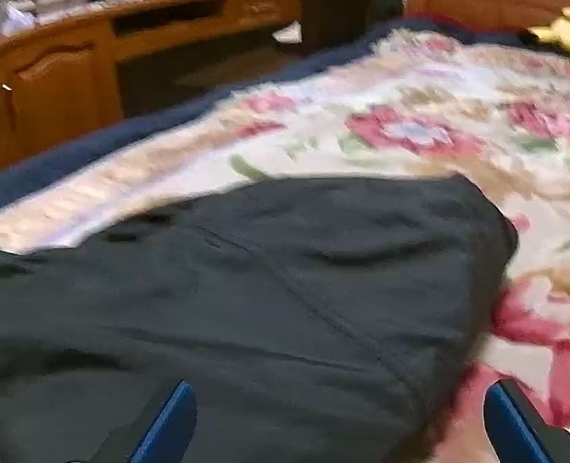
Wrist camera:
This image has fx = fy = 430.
(1) distance from camera to the spot at pixel (550,16), in cm?
Solution: Estimated at 130.1 centimeters.
(2) In this picture, how far from the camera is the spot at pixel (111,47), in cm?
Solution: It's 113.1 centimeters away.
(3) Is the spot at pixel (27,75) further away from the camera than the spot at pixel (177,31)? (Y/N)
Solution: N
(4) What is the depth value of the spot at pixel (60,109), in cm?
Solution: That's 106.6 centimeters.
